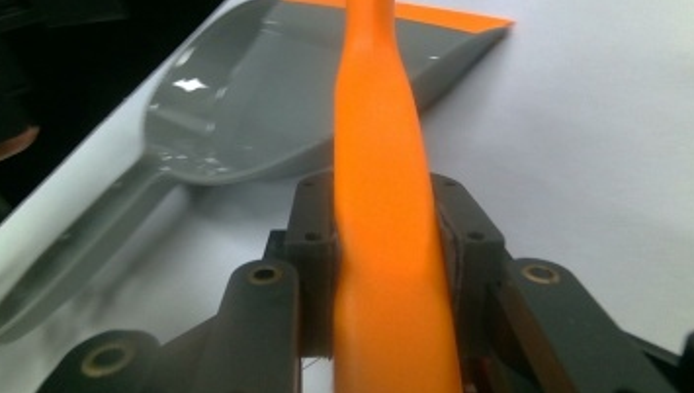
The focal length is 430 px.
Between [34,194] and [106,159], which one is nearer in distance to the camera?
[106,159]

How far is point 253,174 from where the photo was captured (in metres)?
0.17

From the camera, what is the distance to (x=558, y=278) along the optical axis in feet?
0.22

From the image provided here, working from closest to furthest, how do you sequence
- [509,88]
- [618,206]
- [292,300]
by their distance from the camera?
[292,300]
[618,206]
[509,88]

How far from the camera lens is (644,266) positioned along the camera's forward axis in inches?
4.60

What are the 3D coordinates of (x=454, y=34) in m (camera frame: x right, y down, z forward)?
(0.049, -0.074, 0.193)

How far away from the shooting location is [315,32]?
255mm

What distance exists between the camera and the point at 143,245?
228mm

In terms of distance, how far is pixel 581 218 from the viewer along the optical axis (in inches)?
5.17

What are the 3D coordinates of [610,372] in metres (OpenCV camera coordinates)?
(0.030, 0.020, 0.049)

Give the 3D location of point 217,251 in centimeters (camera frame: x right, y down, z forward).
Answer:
(-6.1, 2.6, 19.9)

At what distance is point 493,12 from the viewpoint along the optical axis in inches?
7.76

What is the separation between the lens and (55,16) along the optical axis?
7.26 inches

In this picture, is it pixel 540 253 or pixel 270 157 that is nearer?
pixel 540 253

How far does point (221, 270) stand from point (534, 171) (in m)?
0.14

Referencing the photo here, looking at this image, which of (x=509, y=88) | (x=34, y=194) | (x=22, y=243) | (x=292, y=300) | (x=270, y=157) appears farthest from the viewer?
(x=34, y=194)

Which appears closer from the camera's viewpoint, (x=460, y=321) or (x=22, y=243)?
(x=460, y=321)

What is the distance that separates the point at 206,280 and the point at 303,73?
0.412ft

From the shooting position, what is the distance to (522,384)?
0.07 meters

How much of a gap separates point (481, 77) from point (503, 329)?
0.13m

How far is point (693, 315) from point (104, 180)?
1.033ft

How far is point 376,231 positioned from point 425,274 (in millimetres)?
12

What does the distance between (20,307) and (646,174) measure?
0.813ft
